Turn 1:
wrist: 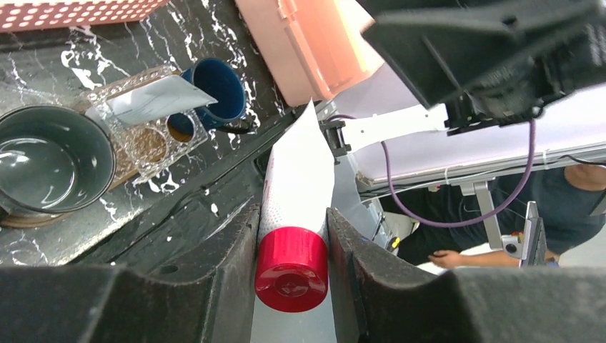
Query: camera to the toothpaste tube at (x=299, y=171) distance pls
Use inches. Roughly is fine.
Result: 6 in
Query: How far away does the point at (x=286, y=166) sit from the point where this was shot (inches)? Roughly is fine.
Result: 6 in
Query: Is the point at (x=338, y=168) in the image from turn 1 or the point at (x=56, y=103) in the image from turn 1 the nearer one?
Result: The point at (x=56, y=103) in the image from turn 1
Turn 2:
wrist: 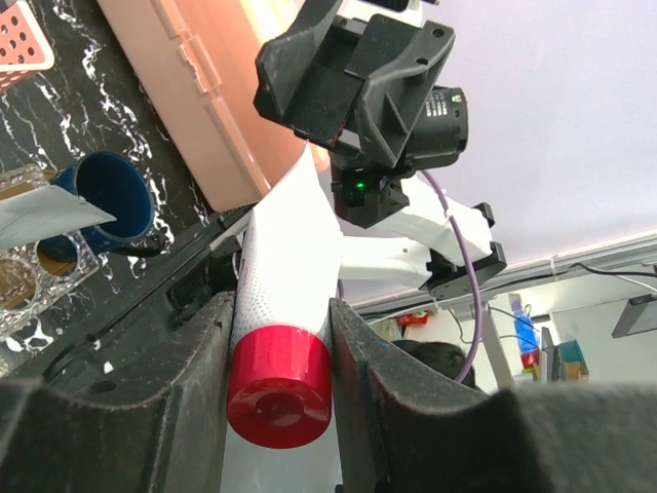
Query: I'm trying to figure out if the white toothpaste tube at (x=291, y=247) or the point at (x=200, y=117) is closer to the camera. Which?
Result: The white toothpaste tube at (x=291, y=247)
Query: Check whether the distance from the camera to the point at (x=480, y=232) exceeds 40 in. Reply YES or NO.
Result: NO
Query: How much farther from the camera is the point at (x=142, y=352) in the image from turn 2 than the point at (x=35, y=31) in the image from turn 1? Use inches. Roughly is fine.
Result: 6 in
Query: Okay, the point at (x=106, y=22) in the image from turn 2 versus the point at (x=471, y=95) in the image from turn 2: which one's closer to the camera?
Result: The point at (x=106, y=22) in the image from turn 2
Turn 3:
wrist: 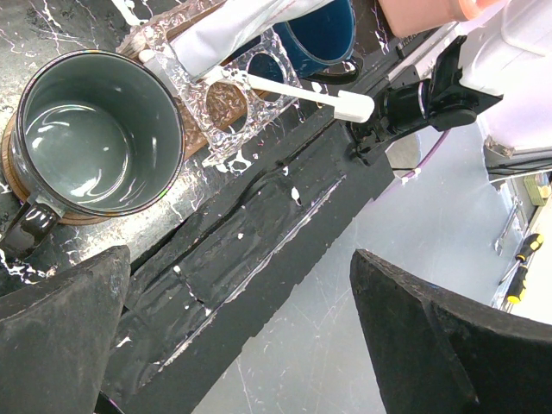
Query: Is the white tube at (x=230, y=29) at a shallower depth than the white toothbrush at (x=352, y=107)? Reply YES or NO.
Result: YES
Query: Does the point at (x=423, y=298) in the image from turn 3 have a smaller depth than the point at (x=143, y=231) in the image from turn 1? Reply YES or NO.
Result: YES
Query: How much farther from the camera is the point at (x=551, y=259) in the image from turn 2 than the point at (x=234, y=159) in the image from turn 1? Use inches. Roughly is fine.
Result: 10 in
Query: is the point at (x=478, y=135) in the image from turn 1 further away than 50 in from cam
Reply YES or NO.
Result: NO
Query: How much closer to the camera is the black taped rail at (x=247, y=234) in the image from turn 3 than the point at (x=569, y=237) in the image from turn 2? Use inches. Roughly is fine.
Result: 16 in
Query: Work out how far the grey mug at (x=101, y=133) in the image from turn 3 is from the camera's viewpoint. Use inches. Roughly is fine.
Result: 10 in
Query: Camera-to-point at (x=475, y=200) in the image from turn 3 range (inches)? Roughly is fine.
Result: 29 in
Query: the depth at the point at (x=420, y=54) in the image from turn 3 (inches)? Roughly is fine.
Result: 25 in
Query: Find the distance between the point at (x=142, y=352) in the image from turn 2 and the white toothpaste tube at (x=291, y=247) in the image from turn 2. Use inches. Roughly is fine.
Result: 17 in
